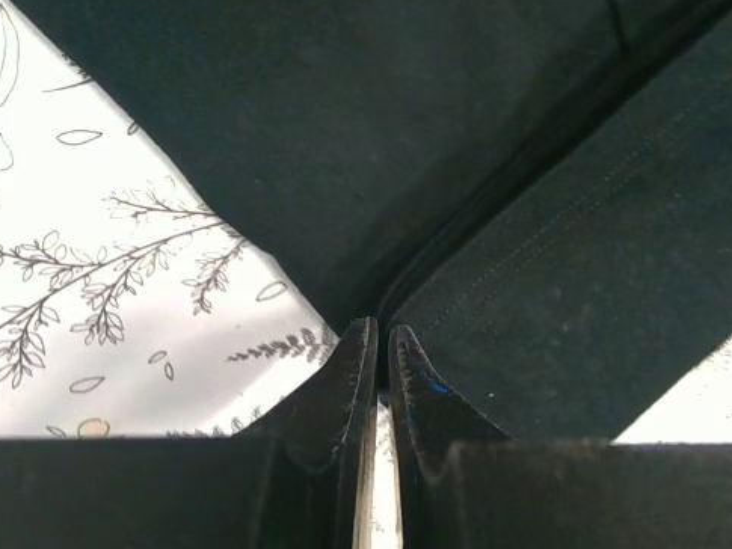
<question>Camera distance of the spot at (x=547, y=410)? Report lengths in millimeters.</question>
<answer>207</answer>
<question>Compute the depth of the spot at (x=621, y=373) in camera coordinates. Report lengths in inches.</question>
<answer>8.3</answer>
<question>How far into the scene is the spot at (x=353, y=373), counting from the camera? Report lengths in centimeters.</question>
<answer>10.9</answer>
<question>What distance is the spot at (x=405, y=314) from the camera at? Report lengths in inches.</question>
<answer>6.7</answer>
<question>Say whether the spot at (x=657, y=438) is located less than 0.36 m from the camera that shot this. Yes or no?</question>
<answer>yes</answer>
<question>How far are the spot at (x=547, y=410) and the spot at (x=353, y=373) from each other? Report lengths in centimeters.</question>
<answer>12.1</answer>
